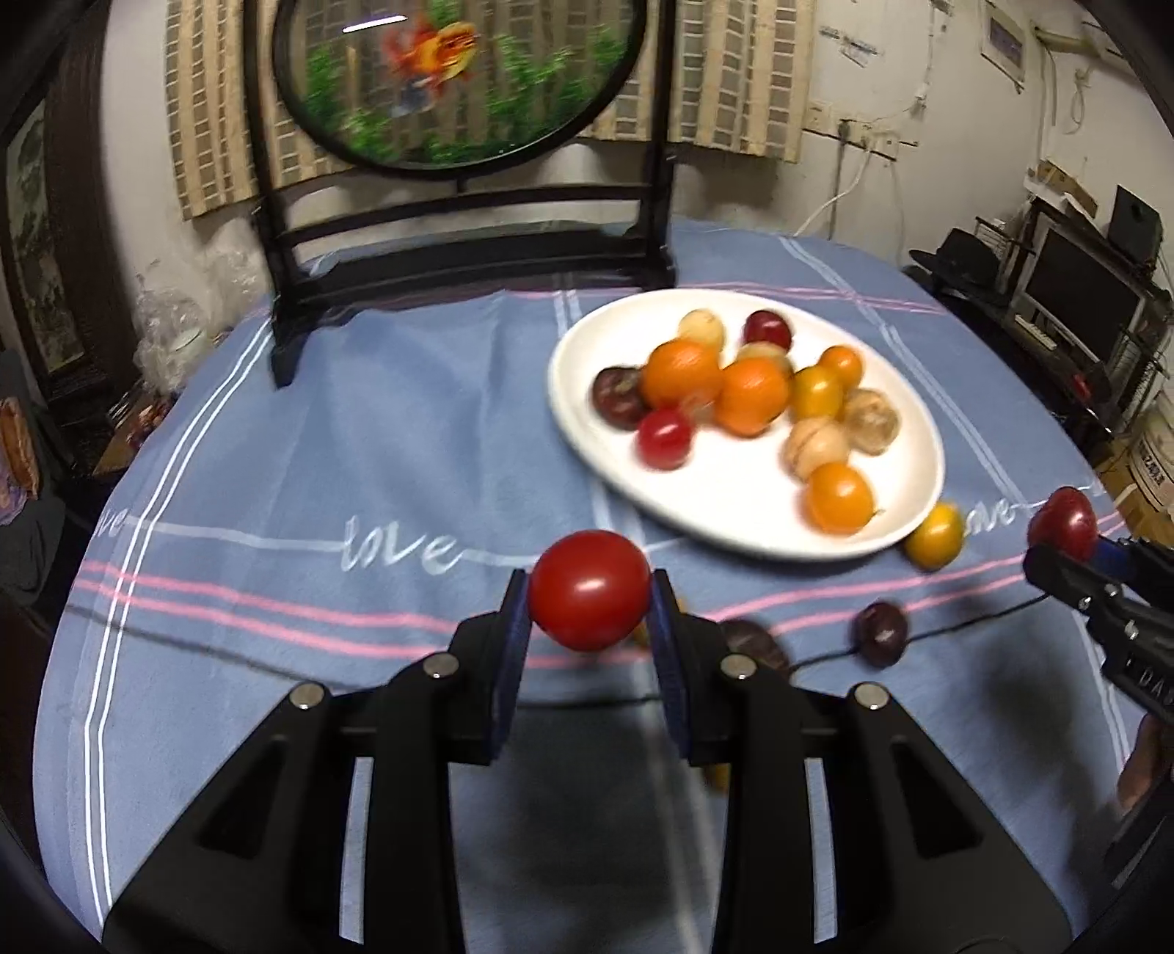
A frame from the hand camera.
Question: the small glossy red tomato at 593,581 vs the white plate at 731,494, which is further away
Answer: I'd go with the white plate.

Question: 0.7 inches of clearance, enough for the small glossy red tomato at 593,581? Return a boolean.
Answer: False

